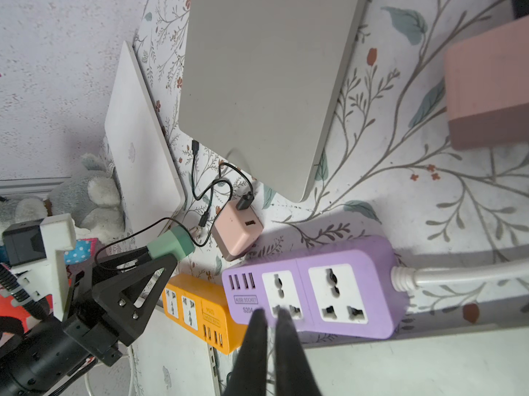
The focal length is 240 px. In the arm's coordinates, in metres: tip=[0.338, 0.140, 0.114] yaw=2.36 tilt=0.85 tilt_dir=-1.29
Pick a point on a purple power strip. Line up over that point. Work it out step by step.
Purple power strip: pixel (330, 285)
Spot straight below the gripper: (357, 269)
Gap right in the image ≈ -0.018 m
Gap up in the image ≈ -0.016 m
Image right, in the arm's axes = (cos(yaw), sin(yaw)) = (cos(2.36), sin(2.36)) = (-0.710, 0.704)
Image up, in the arm's axes = (-sin(yaw), cos(yaw)) = (-0.704, -0.710)
Move = gap right × image right + gap up × image up = -0.018 × (-0.710, 0.704) + (-0.016) × (-0.704, -0.710) = (0.024, -0.001) m
New position = tip + move = (0.338, 0.140) + (0.024, -0.001) = (0.362, 0.139) m
Distance to move = √(0.024² + (-0.001)²) = 0.024 m
Lined up before the move (within 0.02 m)? 0.024 ≥ 0.02, so no
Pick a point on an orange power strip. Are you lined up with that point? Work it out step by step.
Orange power strip: pixel (194, 301)
Spot straight below the gripper: (357, 269)
Gap right in the image ≈ -0.194 m
Gap up in the image ≈ -0.095 m
Image right, in the arm's axes = (cos(yaw), sin(yaw)) = (cos(2.36), sin(2.36)) = (-0.710, 0.704)
Image up, in the arm's axes = (-sin(yaw), cos(yaw)) = (-0.704, -0.710)
Move = gap right × image right + gap up × image up = -0.194 × (-0.710, 0.704) + (-0.095) × (-0.704, -0.710) = (0.205, -0.069) m
New position = tip + move = (0.338, 0.140) + (0.205, -0.069) = (0.543, 0.071) m
Distance to move = √(0.205² + (-0.069)²) = 0.216 m
Lined up (within 0.02 m)? 0.216 ≥ 0.02, so no
